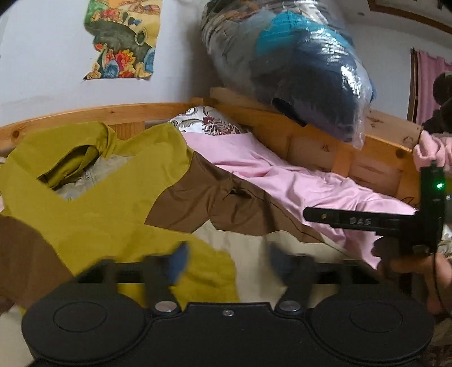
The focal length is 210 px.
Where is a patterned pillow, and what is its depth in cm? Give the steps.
Location: (206, 120)
Edges: (175, 116), (238, 124)
Apparent size = √((238 - 175)² + (124 - 116)²) = 64 px
True size ≈ 18.6 cm
Depth = focal length × true size / apparent size = 210 × 18.6 / 64 = 61.0 cm
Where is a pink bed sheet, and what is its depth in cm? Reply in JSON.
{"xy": [299, 187], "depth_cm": 39.9}
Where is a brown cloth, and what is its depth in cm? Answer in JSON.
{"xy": [208, 192], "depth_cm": 39.4}
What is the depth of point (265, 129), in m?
0.61
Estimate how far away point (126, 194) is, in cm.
33.3
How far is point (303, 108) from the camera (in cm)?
43.5
